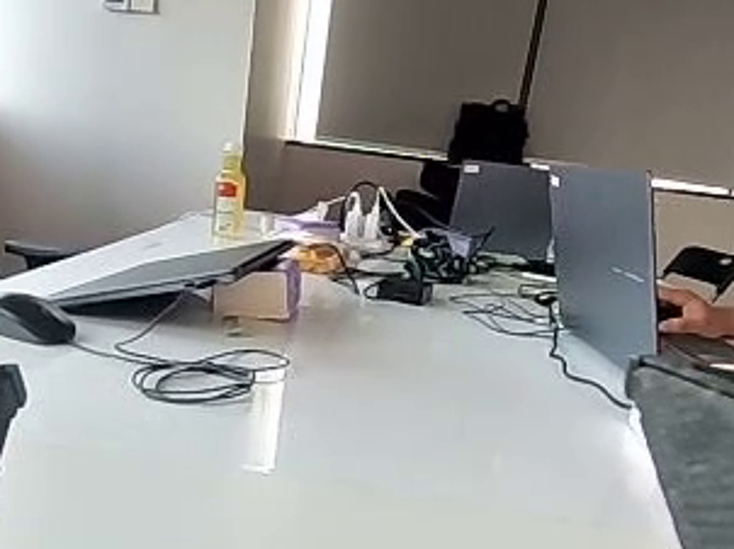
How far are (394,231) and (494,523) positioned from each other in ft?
3.69

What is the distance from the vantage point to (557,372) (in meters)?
0.83

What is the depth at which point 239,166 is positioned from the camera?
1.43 m

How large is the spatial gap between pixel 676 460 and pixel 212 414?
0.50 m

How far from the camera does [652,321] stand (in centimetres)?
76.8

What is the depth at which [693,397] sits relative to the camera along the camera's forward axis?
0.278ft

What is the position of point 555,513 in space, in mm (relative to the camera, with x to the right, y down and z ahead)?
(121, 156, 479)

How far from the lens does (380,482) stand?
484 millimetres

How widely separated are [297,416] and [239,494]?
14.8 cm

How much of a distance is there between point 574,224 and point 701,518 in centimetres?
91.8

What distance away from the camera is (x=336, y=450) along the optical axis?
0.52 metres

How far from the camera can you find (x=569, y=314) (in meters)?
1.02

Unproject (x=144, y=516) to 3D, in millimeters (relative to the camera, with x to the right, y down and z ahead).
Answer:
(-122, 133, 388)

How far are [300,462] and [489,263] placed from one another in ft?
3.41

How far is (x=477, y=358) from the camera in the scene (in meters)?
0.84

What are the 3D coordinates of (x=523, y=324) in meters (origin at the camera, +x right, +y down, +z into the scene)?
(0.216, 0.071, 1.044)

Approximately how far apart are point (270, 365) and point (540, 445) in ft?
0.83

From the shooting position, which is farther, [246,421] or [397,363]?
[397,363]

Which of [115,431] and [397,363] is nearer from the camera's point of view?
[115,431]

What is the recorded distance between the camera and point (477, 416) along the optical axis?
25.53 inches
